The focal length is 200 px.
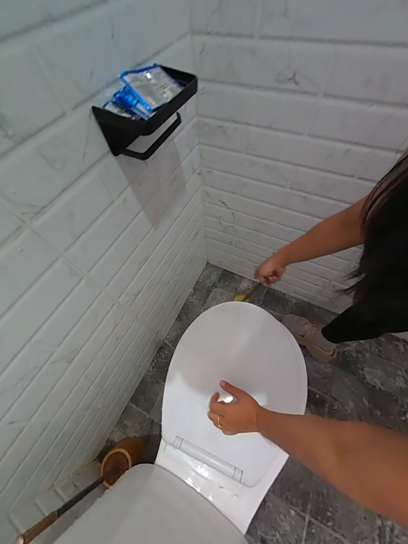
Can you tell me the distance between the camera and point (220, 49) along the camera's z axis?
0.449m

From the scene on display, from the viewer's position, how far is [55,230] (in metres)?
0.329

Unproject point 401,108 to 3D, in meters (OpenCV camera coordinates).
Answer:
(0.372, -0.308, 0.384)

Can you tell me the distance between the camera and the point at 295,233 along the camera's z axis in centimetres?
73.7

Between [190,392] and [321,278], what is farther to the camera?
[321,278]

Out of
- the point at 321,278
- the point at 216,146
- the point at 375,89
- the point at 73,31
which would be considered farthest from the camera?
the point at 321,278

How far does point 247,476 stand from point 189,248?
0.731 metres

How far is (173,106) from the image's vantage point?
1.085 ft

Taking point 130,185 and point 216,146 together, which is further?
point 216,146

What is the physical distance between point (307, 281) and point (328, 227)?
0.554m

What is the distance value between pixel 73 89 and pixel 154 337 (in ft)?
2.693

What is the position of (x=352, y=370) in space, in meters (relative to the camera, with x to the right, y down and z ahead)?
(0.685, 0.455, 0.944)

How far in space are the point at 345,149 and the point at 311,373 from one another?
2.956 feet

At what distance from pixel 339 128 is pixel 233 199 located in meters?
0.364

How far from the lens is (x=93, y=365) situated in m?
0.567

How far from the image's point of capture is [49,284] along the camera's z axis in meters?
0.355

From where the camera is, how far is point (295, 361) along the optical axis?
1.884 feet

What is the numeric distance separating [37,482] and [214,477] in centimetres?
46.4

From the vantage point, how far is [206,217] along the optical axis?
916 millimetres

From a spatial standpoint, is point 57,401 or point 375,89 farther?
point 57,401

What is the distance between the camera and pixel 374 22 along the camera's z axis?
1.061 feet

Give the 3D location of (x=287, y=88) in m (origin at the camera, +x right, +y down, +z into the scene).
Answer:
(0.178, -0.389, 0.433)

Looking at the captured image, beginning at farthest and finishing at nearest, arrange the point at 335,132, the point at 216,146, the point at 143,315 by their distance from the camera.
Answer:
the point at 143,315
the point at 216,146
the point at 335,132
